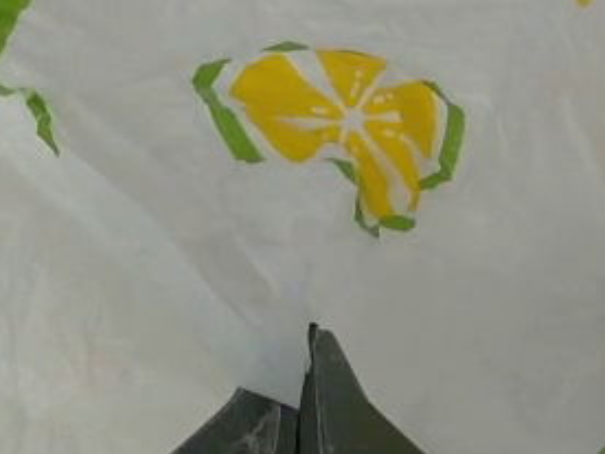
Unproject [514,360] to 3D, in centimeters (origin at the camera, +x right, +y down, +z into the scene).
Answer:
(7.7, 4.9, 31.2)

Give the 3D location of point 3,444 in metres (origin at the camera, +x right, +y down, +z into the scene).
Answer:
(-0.108, 0.079, 0.310)

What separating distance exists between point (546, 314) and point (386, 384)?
6.6 centimetres

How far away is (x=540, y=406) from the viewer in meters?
0.312

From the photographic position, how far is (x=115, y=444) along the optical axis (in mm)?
308

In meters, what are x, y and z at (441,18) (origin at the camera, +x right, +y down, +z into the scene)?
(0.053, -0.079, 0.324)

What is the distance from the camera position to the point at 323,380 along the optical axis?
117 millimetres

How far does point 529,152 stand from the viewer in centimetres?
31.8

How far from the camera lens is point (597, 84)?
0.321 meters

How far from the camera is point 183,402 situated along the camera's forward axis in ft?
1.001

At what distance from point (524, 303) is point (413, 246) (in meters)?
0.047

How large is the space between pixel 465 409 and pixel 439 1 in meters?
0.152

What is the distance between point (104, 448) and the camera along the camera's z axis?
308mm

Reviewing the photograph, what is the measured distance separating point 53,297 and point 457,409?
0.493 ft

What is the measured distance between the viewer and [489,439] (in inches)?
12.11

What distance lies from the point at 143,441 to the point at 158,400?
0.016m

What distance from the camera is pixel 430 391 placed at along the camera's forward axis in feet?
1.004
